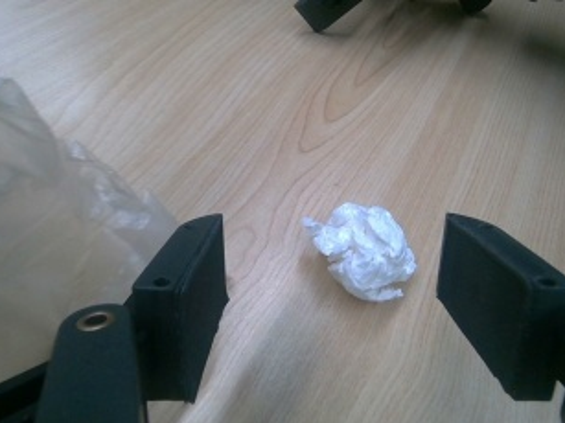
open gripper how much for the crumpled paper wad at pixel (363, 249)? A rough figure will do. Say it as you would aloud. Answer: Thirty millimetres.
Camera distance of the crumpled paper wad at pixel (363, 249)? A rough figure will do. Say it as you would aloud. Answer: One hundred forty-three millimetres.
